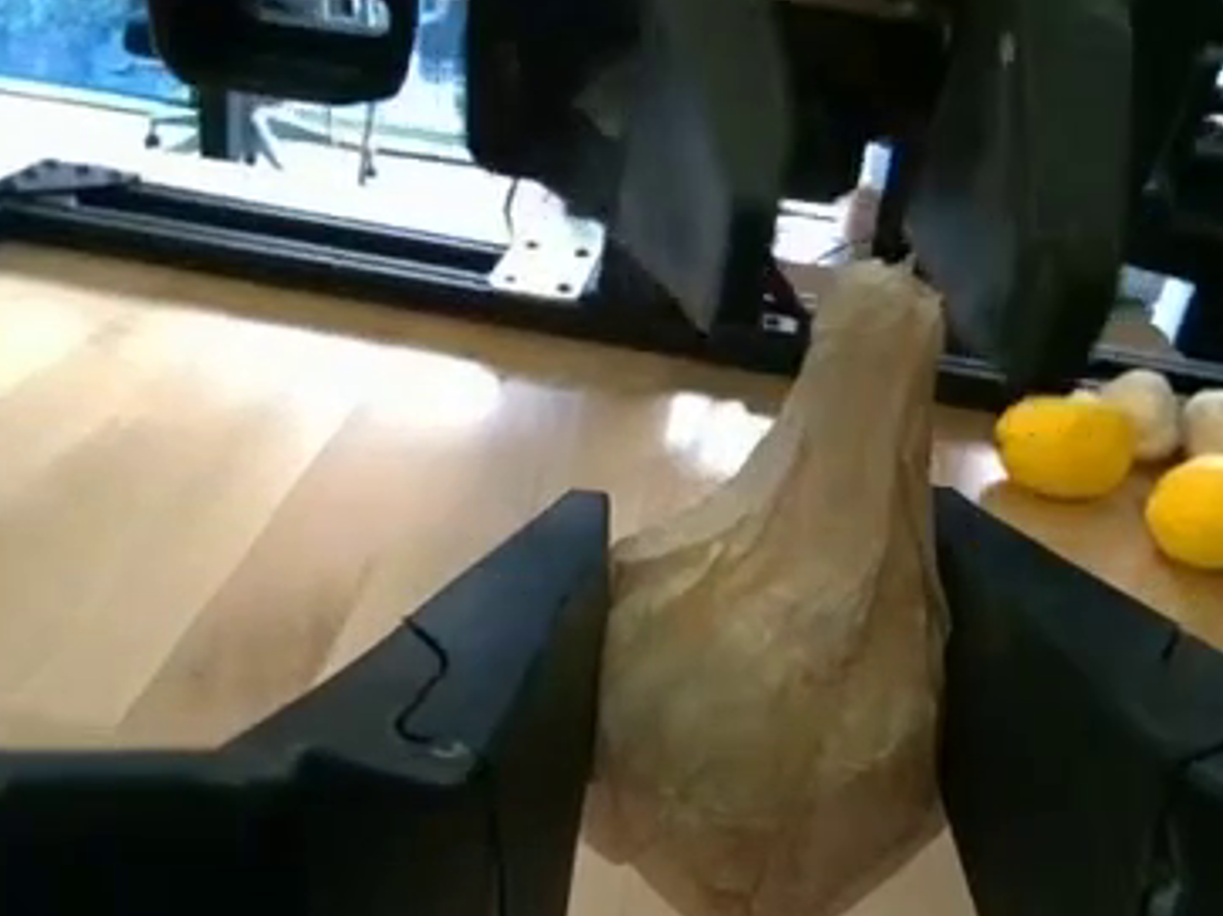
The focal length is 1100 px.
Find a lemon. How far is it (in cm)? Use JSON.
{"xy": [1221, 508], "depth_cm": 47.2}
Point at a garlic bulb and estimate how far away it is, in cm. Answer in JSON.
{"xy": [1221, 417], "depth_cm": 54.4}
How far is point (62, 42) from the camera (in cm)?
320.7
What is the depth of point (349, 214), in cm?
67.4
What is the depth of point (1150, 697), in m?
0.065
